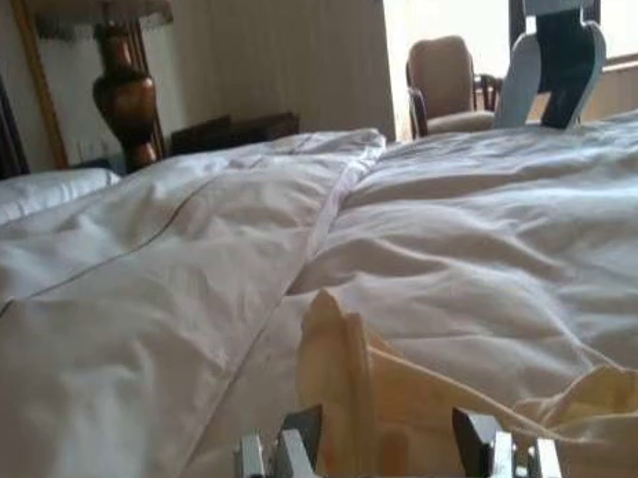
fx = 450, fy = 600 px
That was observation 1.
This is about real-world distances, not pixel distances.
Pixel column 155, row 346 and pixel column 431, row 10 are 3.487 m apart.
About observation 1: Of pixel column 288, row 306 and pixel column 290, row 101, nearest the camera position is pixel column 288, row 306.
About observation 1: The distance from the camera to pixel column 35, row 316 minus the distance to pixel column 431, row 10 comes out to -3.043 m.
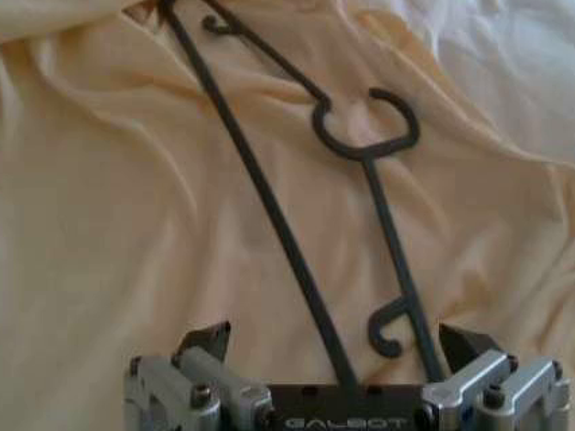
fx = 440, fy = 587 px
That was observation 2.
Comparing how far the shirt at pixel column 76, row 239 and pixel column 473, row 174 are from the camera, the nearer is the shirt at pixel column 76, row 239.
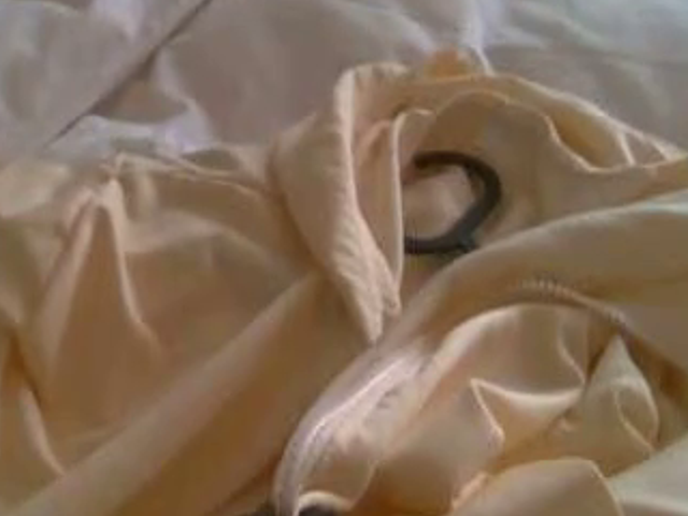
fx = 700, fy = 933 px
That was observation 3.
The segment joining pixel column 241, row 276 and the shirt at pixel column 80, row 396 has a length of 0.104 m.
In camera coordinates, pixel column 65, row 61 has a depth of 0.560 m.
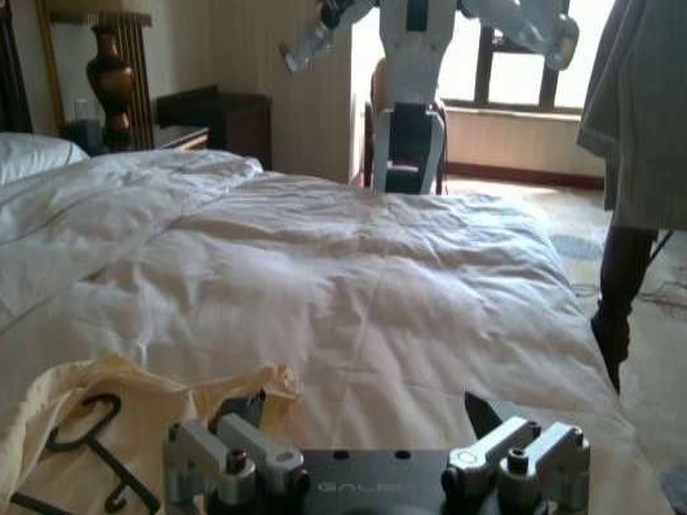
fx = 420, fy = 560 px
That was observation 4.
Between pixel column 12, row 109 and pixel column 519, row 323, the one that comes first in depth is pixel column 519, row 323.
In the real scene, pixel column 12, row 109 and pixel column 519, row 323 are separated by 2.116 m, point to point.
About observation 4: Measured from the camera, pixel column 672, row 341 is 1.818 m away.
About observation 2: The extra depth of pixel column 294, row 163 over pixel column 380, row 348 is 0.082 m.
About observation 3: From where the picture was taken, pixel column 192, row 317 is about 0.388 m away.
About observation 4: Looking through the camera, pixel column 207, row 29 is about 3.343 m away.
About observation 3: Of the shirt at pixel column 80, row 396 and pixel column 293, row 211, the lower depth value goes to the shirt at pixel column 80, row 396.
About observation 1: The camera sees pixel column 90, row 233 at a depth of 0.556 m.
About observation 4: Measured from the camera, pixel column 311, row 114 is 3.343 m away.
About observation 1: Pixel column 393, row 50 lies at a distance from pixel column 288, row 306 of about 2.826 m.
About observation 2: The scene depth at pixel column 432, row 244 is 0.301 m.
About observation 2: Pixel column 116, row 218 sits 0.289 m from the camera.
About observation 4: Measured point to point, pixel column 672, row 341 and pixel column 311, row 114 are 2.537 m apart.
